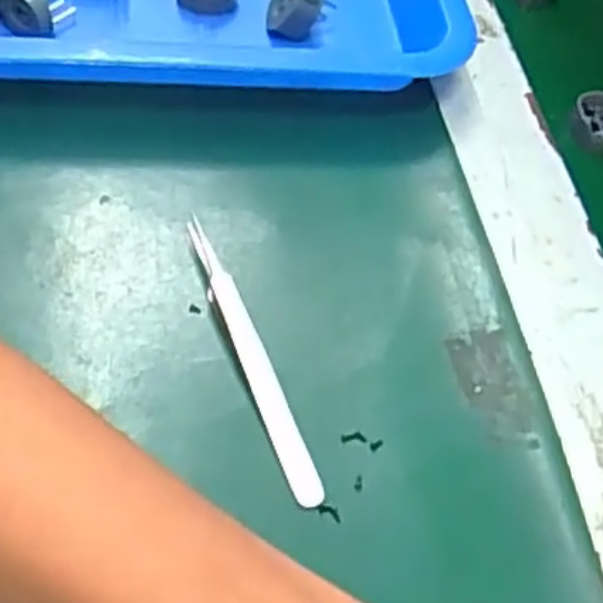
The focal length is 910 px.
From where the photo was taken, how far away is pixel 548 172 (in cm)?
39.3

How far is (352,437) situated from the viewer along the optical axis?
30.0cm

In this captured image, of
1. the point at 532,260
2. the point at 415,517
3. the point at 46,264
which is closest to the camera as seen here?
the point at 415,517

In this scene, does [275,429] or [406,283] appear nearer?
[275,429]

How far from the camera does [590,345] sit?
340mm

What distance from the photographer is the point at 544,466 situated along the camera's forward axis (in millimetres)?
300

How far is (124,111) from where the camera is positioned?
379 mm

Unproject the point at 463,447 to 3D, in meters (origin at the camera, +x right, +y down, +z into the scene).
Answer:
(0.051, 0.046, 0.301)

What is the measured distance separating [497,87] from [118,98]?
0.177 m

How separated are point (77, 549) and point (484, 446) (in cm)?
14.1

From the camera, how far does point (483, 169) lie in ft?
1.270

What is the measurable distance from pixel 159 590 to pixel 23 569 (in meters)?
0.033

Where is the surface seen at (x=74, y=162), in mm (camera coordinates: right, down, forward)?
(-93, -57, 360)

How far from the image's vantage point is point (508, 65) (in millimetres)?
437

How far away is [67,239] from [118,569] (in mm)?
150

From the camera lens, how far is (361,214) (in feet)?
1.184

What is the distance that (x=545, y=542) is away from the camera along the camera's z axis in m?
0.288

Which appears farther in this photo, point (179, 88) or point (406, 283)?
point (179, 88)

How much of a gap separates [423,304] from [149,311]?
0.099 m

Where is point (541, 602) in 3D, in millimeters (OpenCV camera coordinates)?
(69, 86, 279)

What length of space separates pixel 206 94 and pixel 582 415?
201 mm

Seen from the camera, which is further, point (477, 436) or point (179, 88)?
point (179, 88)

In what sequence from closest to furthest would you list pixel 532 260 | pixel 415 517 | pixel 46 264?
1. pixel 415 517
2. pixel 46 264
3. pixel 532 260
